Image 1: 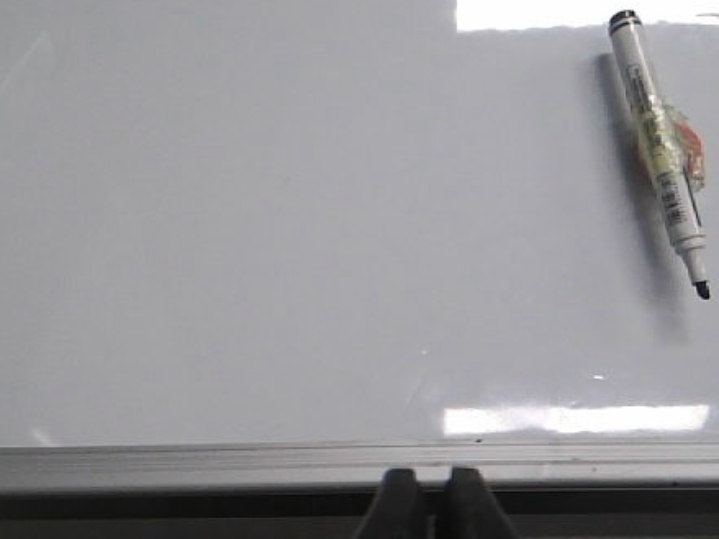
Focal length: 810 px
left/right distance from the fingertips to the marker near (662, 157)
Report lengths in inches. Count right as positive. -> 4.1
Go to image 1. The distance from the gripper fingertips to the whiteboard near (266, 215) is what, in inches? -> 10.5
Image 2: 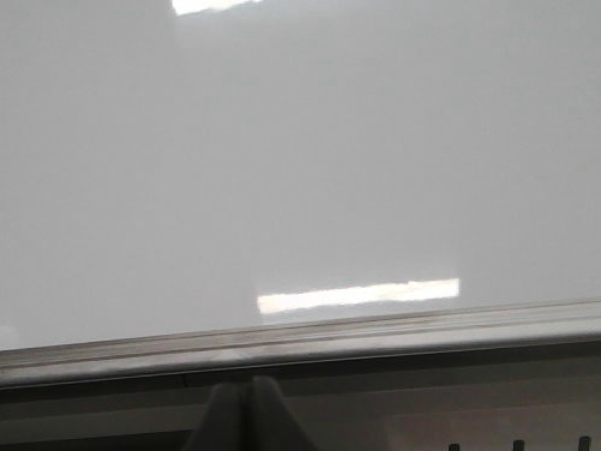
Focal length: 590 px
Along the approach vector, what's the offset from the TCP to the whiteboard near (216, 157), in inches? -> 8.7
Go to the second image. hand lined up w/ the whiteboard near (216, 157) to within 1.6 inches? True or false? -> True.
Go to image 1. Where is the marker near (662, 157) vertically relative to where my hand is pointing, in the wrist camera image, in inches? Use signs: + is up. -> 0.2
